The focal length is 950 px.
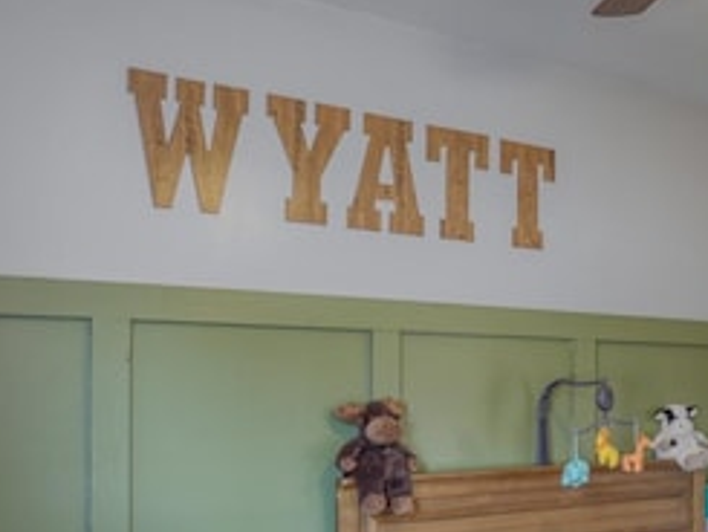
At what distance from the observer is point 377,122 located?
289 cm

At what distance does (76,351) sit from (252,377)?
0.43 meters

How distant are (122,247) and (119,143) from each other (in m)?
0.26

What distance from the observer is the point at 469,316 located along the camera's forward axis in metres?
2.95

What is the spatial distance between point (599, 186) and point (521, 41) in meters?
0.57

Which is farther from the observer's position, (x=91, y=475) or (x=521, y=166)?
(x=521, y=166)

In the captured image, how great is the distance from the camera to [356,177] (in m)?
2.85

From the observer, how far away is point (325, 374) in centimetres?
274

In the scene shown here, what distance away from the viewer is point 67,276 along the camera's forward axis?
2.50 meters

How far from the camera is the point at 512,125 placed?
312 cm

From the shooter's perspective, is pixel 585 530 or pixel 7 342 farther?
pixel 585 530

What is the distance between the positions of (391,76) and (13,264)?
3.82ft

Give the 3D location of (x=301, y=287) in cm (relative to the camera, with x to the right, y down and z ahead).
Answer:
(-13, 7, 274)

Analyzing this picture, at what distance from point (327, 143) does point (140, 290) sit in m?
0.67

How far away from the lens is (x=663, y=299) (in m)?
3.39

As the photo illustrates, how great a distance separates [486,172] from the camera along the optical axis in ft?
10.0

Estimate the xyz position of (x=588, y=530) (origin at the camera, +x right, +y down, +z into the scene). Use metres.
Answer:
(0.76, 0.87, 2.99)

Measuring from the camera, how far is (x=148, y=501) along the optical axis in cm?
249

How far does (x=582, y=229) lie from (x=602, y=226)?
9 centimetres

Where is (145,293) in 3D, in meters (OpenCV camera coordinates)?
(-0.50, 0.08, 2.56)
